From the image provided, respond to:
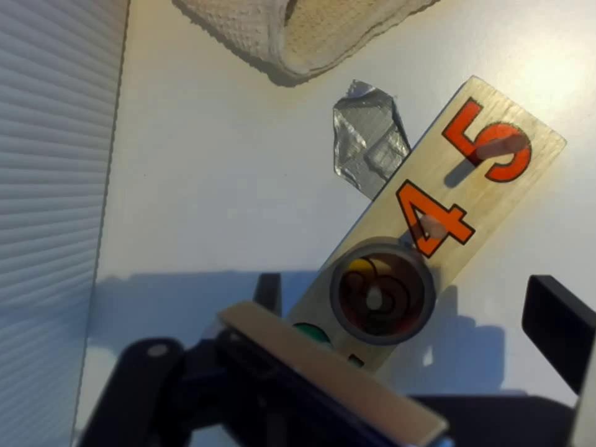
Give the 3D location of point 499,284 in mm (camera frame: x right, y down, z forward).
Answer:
(100, 31, 223)

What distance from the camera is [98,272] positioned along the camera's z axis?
0.865 feet

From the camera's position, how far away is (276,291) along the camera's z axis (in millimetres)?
141

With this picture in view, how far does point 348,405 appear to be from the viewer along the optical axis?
0.079 meters

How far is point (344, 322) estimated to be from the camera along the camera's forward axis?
0.682 ft

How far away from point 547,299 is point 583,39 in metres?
0.141

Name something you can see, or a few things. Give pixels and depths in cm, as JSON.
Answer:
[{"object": "wooden board", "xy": [494, 205], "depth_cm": 21.4}, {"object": "peg", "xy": [375, 298], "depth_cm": 21.3}]

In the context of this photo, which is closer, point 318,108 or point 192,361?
point 192,361

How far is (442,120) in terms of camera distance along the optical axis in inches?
8.52

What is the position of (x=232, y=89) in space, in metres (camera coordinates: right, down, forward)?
(-0.034, -0.071, 0.242)

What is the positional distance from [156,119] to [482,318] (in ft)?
0.659

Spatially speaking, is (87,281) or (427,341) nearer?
(427,341)

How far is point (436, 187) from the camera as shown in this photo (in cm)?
21.8

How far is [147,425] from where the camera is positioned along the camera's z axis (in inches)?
3.14

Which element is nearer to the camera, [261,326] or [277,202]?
[261,326]

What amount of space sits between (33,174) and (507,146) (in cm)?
20.8

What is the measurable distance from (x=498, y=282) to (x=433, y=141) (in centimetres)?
7.8

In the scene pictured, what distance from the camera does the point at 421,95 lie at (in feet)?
0.737
